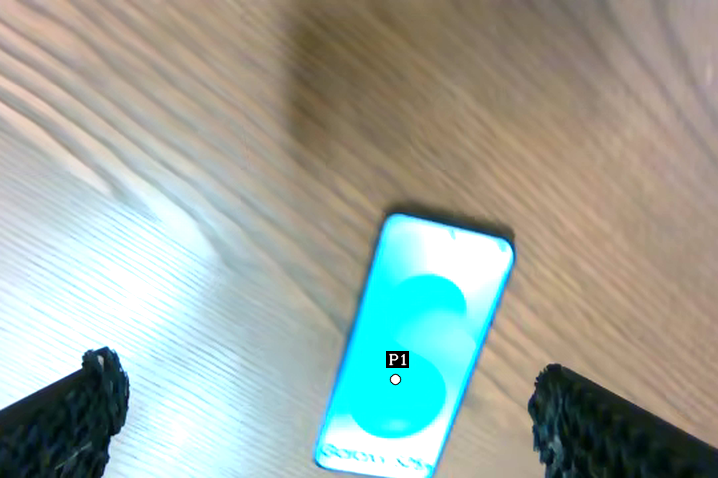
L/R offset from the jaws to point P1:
3.7 cm to the right
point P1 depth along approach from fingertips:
10.9 cm
